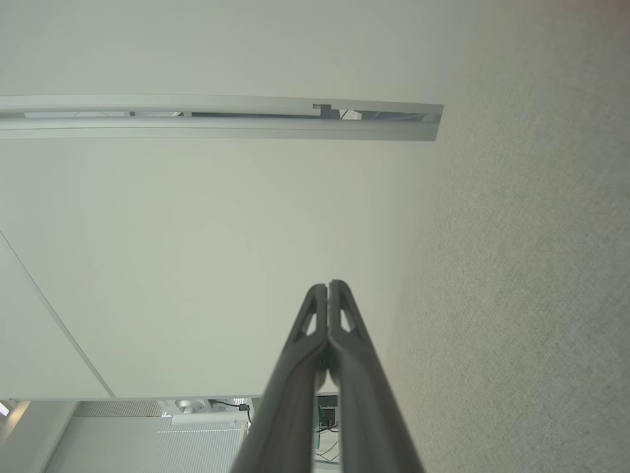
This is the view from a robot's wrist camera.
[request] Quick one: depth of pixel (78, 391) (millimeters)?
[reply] 1013mm
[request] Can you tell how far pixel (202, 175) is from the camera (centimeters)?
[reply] 72.2cm
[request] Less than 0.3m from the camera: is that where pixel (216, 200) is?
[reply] no
